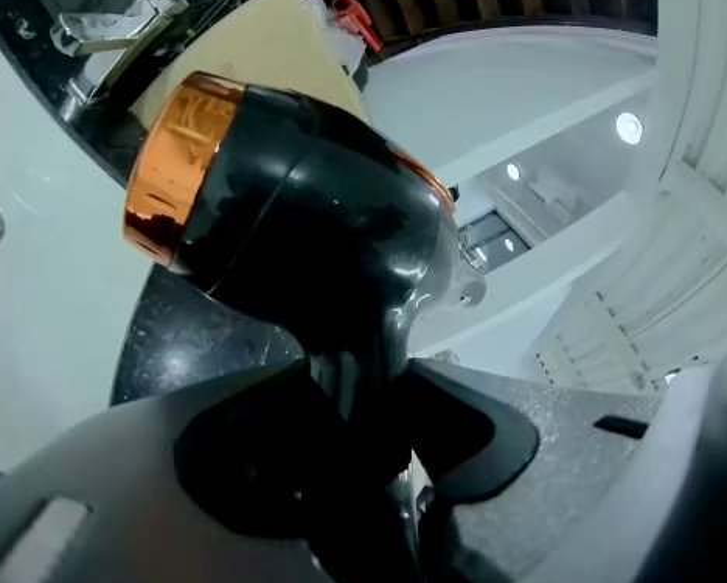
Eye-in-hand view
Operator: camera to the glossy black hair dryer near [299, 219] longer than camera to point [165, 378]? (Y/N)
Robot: N
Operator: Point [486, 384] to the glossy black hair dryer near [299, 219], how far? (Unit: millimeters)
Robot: 88 millimeters
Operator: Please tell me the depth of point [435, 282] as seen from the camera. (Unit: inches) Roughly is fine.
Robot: 4 inches
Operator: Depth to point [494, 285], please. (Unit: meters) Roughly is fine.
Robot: 1.27 meters
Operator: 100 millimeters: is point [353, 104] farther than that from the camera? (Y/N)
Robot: Y
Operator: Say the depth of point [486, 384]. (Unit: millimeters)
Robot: 80 millimeters
